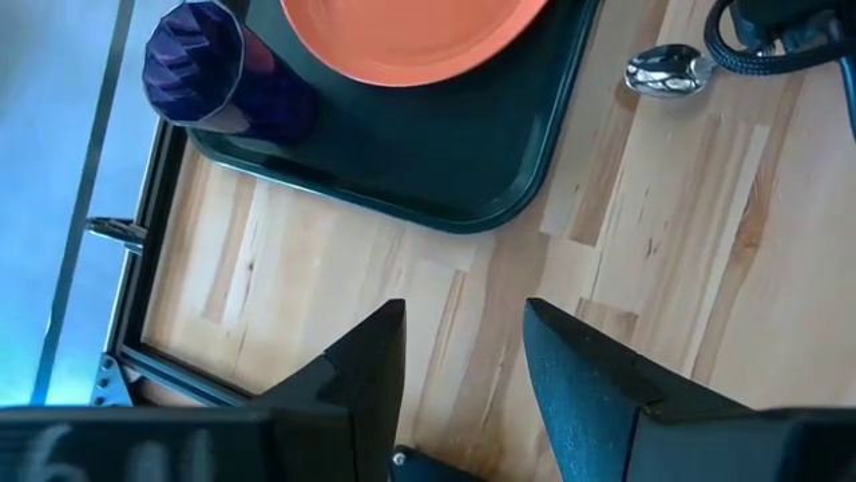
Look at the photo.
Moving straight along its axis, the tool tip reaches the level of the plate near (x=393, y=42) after 0.312 meters.
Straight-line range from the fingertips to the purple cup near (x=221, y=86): 0.280 meters.
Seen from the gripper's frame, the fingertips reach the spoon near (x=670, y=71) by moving 0.159 meters to the right, 0.067 meters up and 0.232 meters forward.
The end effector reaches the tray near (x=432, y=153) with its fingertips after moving 0.010 meters to the left, 0.003 meters up and 0.274 meters forward.
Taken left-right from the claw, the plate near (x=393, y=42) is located 0.043 meters to the left.
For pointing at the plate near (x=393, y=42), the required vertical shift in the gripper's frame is up.
